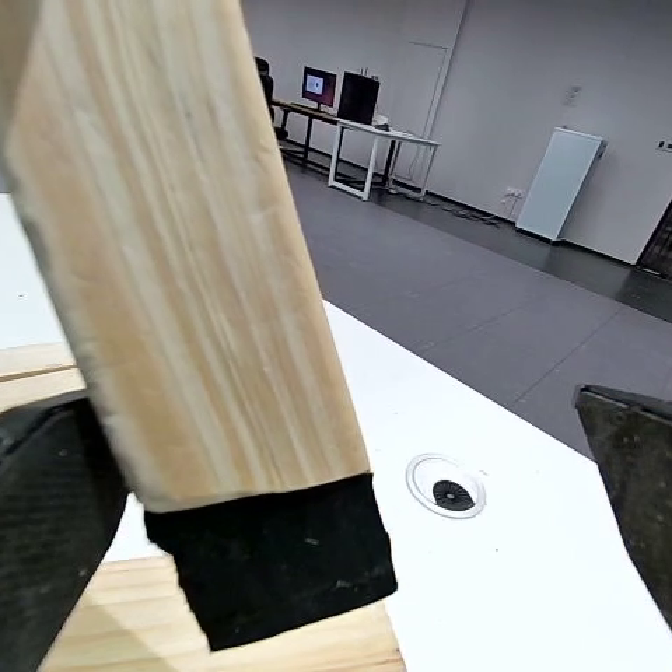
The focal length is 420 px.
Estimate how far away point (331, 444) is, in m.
0.078
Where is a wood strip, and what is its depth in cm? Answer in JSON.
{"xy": [125, 108], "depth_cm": 6.4}
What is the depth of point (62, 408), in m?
0.065
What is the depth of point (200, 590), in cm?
7.6
